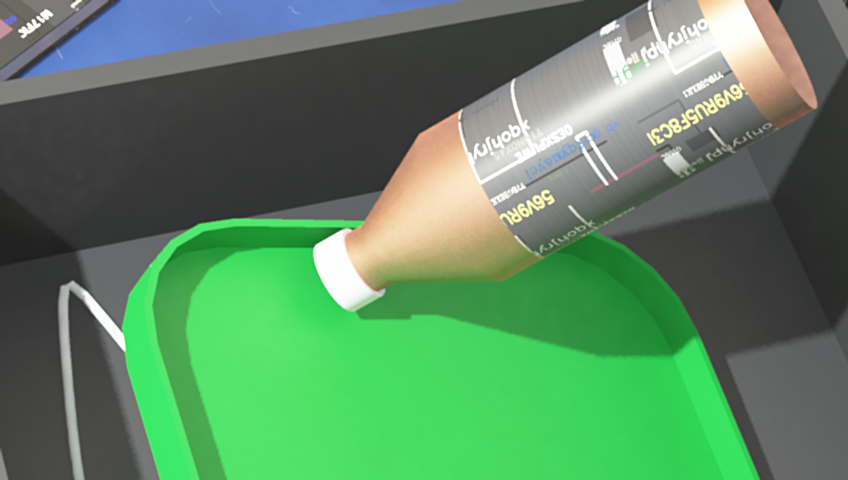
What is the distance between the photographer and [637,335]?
99.9cm

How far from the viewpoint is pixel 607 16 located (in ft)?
3.239

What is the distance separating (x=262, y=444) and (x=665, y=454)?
0.196 m

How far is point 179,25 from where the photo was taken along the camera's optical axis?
108.9cm

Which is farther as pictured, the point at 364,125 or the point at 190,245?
the point at 364,125

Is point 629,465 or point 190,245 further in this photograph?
point 629,465

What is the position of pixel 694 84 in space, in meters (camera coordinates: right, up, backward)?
(0.097, 0.056, -0.831)

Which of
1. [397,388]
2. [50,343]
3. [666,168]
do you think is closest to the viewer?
[666,168]

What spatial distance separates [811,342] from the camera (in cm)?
103.3

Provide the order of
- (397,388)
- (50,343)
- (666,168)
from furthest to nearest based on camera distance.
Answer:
(50,343)
(397,388)
(666,168)

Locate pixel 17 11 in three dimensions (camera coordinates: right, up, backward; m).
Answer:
(-0.186, 0.105, -1.062)

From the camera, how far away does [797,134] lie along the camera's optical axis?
1.033 metres

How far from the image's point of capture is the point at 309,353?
89.3 centimetres

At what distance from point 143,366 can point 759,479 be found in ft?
0.915

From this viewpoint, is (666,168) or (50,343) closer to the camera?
(666,168)

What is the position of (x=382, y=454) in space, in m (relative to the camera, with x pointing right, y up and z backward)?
(-0.016, -0.082, -0.885)

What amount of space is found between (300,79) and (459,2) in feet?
0.241

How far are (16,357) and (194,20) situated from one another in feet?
0.659

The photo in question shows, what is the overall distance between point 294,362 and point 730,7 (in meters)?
0.213

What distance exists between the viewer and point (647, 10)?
2.788 ft

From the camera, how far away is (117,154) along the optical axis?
0.959 meters

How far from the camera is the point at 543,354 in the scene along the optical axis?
0.962 metres

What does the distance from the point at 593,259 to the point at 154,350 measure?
245mm
